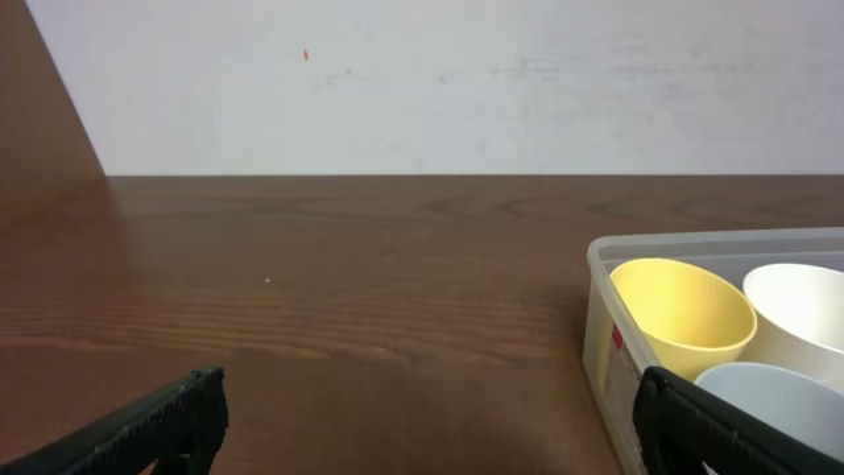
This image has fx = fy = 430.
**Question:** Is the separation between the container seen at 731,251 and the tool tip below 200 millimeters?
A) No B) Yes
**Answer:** A

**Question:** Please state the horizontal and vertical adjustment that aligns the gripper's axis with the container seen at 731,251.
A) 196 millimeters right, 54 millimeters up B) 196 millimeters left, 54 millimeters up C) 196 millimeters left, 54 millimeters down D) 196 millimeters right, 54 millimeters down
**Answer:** D

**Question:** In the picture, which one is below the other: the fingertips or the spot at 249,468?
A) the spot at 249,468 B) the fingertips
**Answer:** A

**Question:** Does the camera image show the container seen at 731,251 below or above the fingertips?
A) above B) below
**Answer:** A

